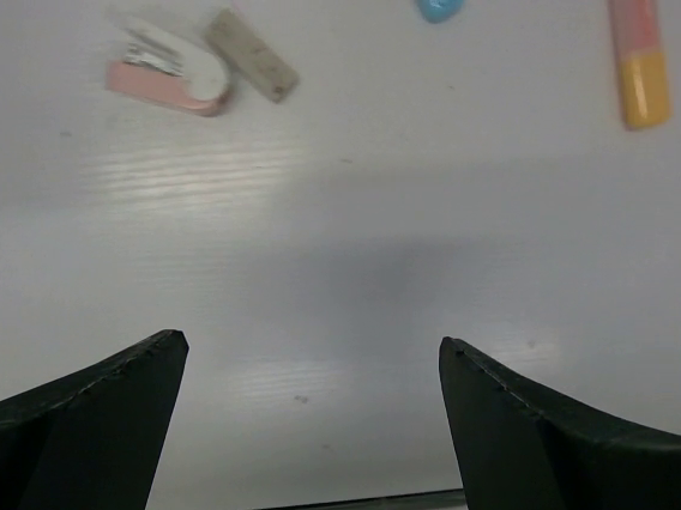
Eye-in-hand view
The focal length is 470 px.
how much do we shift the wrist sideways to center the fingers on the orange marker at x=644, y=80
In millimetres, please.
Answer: 194 millimetres right, roughly.
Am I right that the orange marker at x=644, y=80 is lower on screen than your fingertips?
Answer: No.
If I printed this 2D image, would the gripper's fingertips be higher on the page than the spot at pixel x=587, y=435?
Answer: Yes.
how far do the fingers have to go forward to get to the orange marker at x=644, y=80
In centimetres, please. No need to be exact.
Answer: Around 20 centimetres forward.
